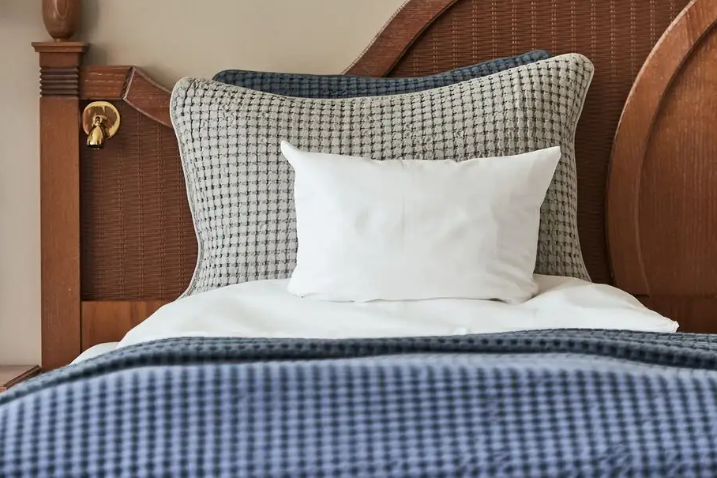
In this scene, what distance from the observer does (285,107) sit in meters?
2.38

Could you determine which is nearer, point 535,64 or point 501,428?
point 501,428

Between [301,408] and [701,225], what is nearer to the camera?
[301,408]

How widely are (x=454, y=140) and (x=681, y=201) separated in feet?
1.82

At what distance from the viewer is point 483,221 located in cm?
214

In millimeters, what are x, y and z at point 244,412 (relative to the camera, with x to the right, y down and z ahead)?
(-102, 156, 1164)

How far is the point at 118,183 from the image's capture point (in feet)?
8.66

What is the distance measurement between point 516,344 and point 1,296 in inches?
61.2

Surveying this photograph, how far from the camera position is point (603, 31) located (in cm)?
260

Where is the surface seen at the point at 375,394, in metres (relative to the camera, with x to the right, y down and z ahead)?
(0.02, 0.14, 1.19)

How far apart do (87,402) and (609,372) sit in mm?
484

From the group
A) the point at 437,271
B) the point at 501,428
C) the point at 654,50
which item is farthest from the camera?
the point at 654,50

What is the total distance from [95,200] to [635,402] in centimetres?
169

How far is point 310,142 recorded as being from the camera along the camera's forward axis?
7.66 feet

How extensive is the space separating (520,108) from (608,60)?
352 millimetres

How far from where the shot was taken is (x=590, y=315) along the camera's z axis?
1934 mm

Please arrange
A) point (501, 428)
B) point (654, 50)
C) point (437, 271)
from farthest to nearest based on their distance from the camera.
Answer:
point (654, 50) → point (437, 271) → point (501, 428)

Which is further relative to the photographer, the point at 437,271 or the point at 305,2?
the point at 305,2

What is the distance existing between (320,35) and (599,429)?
5.45 feet

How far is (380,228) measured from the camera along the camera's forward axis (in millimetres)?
2122

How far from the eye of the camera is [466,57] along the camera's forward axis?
263cm

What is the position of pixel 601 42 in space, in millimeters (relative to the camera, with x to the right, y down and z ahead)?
(499, -405, 2600)

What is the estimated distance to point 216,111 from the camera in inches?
94.4
